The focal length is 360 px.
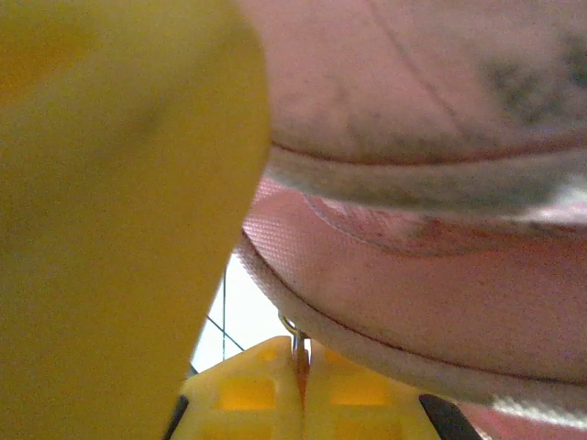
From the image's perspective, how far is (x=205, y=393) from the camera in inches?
2.54

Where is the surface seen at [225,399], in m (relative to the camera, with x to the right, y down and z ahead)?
(-0.013, 0.034, 0.069)

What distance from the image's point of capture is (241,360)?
77 millimetres

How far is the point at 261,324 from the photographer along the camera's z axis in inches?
12.52

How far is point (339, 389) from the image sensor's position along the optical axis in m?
0.069

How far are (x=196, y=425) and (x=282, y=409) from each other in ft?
0.046

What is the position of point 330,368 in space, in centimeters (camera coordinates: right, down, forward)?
(0.8, 2.9, 7.3)

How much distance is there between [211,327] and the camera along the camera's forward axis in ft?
1.296

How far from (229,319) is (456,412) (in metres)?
0.321

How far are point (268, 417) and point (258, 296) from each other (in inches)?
10.19

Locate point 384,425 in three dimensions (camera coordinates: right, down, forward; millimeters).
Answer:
(15, 33, 58)

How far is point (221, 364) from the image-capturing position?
0.076 meters

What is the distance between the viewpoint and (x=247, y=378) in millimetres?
71

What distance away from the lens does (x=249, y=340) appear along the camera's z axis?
33.9cm

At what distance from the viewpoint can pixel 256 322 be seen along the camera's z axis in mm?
324
